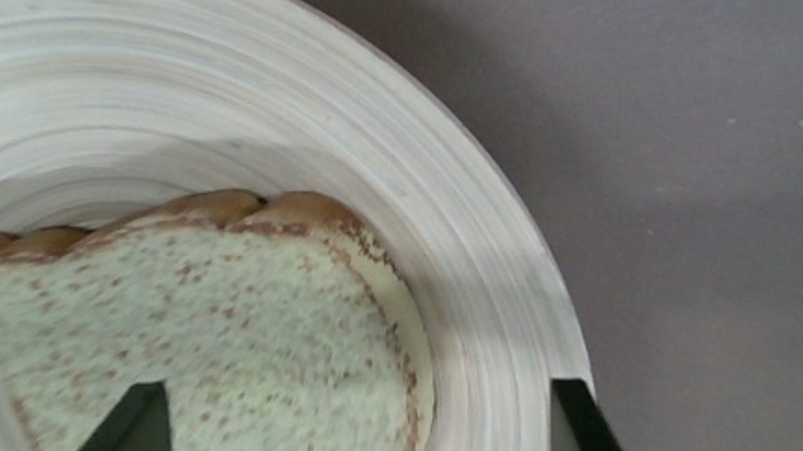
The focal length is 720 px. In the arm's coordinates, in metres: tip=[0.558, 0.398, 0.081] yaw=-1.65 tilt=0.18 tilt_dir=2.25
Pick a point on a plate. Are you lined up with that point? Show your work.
Plate: pixel (4, 84)
Where the gripper would land: (386, 314)
Offset right in the picture ≈ -0.111 m
Offset up in the picture ≈ 0.064 m
Picture right, in the arm's axes = (cos(yaw), sin(yaw)) = (cos(-1.65), sin(-1.65)) = (-0.079, -0.997)
Picture up, in the arm's axes = (-sin(yaw), cos(yaw)) = (0.997, -0.079)
Move = offset right × picture right + offset up × picture up = -0.111 × (-0.079, -0.997) + 0.064 × (0.997, -0.079) = (0.073, 0.106) m
Target = tip + move = (0.558, 0.398) + (0.073, 0.106) = (0.631, 0.504) m
Distance to move = √(0.073² + 0.106²) = 0.129 m
Lined up (within 0.02 m)? 0.129 ≥ 0.02, so no
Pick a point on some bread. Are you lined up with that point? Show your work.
Bread: pixel (273, 312)
Where the gripper would land: (386, 314)
Offset right in the picture ≈ -0.033 m
Offset up in the picture ≈ -0.002 m
Picture right, in the arm's axes = (cos(yaw), sin(yaw)) = (cos(-1.65), sin(-1.65)) = (-0.079, -0.997)
Picture up, in the arm's axes = (-sin(yaw), cos(yaw)) = (0.997, -0.079)
Move = offset right × picture right + offset up × picture up = -0.033 × (-0.079, -0.997) + (-0.002) × (0.997, -0.079) = (0.001, 0.033) m
Target = tip + move = (0.558, 0.398) + (0.001, 0.033) = (0.559, 0.431) m
Distance to move = √(0.001² + 0.033²) = 0.033 m
Lined up (within 0.02 m)? 0.033 ≥ 0.02, so no
